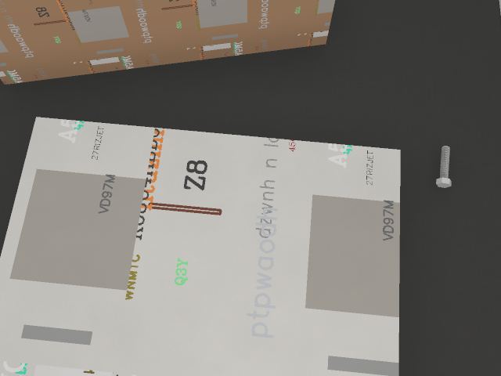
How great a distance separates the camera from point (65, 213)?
324 millimetres

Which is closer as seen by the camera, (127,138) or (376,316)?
(376,316)

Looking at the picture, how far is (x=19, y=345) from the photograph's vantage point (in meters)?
0.30

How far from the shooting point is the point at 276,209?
325mm

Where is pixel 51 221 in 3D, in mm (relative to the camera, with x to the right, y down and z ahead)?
(-112, 19, 323)

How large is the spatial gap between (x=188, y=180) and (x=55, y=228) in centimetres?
7.8

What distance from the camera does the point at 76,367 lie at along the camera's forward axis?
295 mm

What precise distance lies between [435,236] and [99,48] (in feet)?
0.76

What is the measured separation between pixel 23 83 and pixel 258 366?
23.4cm

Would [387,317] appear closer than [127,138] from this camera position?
Yes

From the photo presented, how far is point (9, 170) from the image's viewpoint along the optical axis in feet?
1.16

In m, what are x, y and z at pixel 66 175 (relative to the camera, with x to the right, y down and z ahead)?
(-0.106, -0.007, 0.332)

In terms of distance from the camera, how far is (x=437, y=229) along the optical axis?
1.117 feet

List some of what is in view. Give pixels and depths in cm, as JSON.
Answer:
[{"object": "bolt", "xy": [444, 168], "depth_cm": 34.7}]

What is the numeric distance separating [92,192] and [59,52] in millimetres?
91

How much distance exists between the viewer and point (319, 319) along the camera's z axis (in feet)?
1.00

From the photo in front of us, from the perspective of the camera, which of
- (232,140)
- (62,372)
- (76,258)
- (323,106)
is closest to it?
(62,372)

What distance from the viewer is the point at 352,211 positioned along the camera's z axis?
325 mm
